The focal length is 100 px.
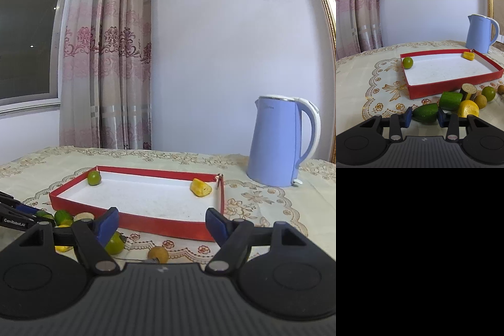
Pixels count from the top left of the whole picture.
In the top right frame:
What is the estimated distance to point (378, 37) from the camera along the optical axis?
0.947 m

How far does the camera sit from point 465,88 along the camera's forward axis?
0.170m

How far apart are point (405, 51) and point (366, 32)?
0.567 meters

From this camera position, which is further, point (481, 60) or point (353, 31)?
point (353, 31)

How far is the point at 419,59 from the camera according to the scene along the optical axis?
1.106 feet

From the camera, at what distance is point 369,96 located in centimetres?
20.4

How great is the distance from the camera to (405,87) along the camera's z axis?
0.737 ft

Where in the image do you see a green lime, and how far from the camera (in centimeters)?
[488,92], 16.9 centimeters

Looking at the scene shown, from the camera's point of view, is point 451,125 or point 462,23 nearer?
point 451,125

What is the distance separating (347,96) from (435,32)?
1150mm

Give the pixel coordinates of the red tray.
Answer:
(451,89)

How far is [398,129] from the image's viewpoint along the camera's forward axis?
72 mm

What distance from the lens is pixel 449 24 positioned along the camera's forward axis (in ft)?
3.194

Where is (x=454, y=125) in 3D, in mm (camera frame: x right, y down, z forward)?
(29, 36, 74)

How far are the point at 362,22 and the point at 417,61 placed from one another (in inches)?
28.44

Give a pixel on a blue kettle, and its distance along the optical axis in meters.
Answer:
(480,34), 0.412 meters

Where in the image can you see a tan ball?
(480,101)

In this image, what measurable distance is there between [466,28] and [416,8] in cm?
67.1

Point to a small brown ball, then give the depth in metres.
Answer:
[501,89], 0.186 metres

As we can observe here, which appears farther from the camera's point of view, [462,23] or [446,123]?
[462,23]

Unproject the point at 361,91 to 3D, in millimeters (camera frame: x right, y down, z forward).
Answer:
(-154, 19, 219)

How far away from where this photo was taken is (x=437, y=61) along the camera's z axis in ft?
1.089

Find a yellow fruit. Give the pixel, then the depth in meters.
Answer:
(468, 109), 0.143 meters
